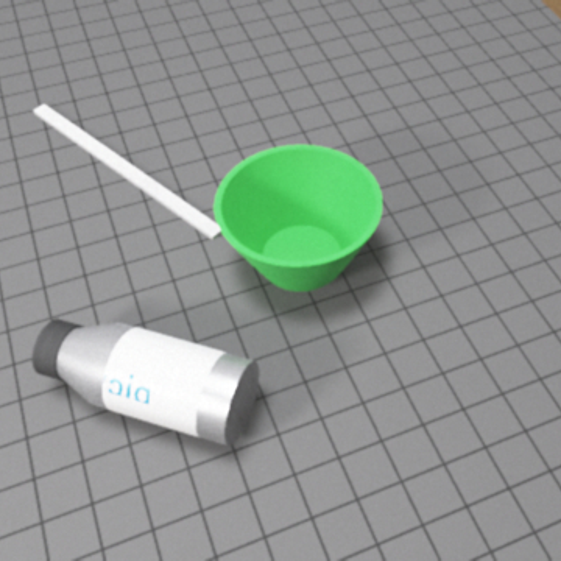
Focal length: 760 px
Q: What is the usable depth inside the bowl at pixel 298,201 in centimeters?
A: 5
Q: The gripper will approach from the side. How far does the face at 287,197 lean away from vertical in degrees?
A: 24
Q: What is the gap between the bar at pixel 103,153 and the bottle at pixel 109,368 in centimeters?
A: 9
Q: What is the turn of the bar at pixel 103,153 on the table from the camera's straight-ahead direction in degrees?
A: 42
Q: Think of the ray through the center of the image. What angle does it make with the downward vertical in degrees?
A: 38
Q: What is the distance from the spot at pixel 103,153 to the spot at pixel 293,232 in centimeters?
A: 15
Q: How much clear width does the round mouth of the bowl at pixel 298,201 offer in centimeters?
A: 9
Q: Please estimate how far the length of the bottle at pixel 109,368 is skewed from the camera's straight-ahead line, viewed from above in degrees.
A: 65
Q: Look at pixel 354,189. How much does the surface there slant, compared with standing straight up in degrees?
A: 22
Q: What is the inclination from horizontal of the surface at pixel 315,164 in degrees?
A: 68
